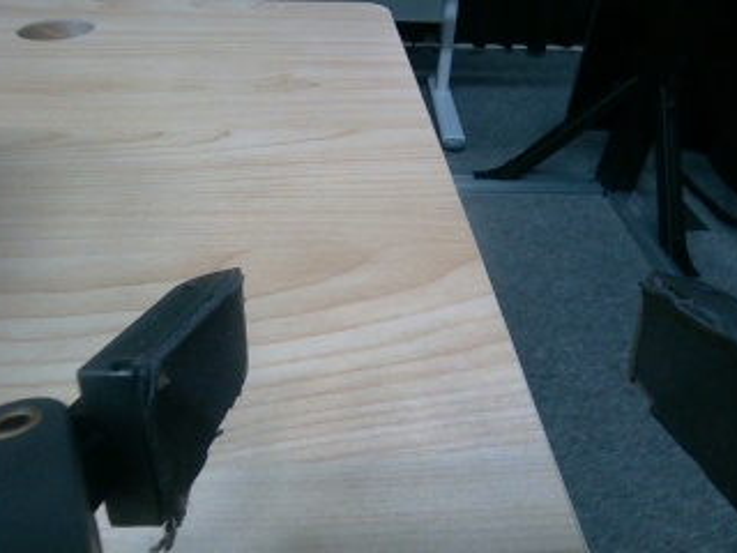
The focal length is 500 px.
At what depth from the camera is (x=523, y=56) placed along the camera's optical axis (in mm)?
2051

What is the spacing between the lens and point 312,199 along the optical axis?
0.713 ft

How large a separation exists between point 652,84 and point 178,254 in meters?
1.197

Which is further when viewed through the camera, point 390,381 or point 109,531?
point 390,381

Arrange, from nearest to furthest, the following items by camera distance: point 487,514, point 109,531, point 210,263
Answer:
point 109,531
point 487,514
point 210,263

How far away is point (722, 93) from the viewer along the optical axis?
3.940ft

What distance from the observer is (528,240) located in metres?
1.155

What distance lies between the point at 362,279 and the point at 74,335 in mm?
94

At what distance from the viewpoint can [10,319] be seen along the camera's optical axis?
0.539 ft

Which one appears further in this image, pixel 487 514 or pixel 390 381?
pixel 390 381

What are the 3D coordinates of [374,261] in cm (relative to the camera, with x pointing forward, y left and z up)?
(18.9, -0.2, 0.6)

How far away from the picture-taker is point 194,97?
0.290 meters

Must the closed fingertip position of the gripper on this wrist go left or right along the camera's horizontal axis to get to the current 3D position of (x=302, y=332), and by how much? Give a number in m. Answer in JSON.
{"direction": "left", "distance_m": 0.034}

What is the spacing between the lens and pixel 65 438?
0.188 feet

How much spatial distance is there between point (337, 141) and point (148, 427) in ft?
0.694

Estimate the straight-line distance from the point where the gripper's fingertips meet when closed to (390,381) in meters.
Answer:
0.045

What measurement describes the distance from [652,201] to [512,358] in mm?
1325

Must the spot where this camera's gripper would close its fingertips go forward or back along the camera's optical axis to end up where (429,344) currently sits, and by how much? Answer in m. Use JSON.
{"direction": "forward", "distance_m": 0.047}

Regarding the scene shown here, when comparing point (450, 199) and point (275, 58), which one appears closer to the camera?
point (450, 199)

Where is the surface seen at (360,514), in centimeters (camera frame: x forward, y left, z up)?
(12.0, 0.2, -5.7)

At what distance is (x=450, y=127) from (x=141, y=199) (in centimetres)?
137.6

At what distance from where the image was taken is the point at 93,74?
312 mm

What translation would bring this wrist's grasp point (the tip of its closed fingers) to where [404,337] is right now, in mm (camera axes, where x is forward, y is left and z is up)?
(49, 2, -13)

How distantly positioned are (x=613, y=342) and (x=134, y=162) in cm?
92.3

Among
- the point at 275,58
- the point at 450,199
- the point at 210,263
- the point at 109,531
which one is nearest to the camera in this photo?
the point at 109,531

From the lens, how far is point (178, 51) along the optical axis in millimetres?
344

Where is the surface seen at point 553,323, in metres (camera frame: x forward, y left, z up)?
(0.965, -0.363, -0.093)
